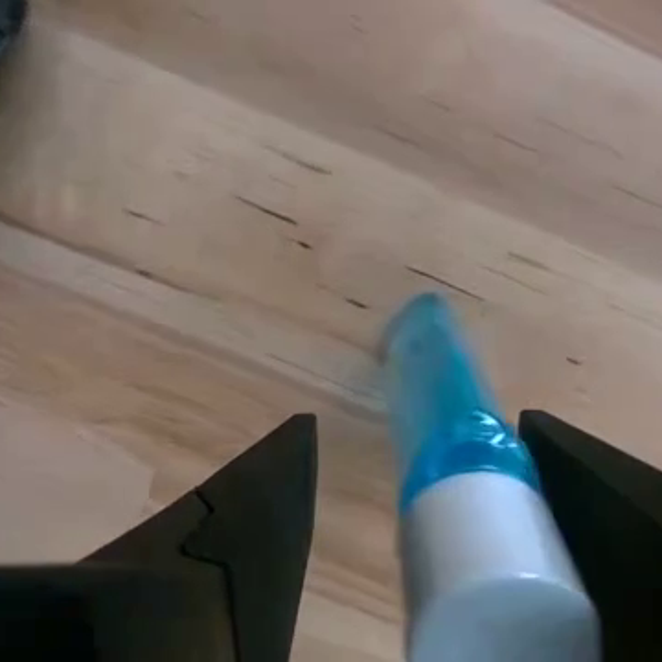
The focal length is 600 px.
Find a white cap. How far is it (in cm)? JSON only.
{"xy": [499, 605], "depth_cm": 6.4}
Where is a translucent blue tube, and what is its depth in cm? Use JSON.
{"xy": [455, 434], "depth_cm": 8.7}
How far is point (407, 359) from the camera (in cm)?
12.4
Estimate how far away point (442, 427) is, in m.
0.090
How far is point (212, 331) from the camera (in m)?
0.146
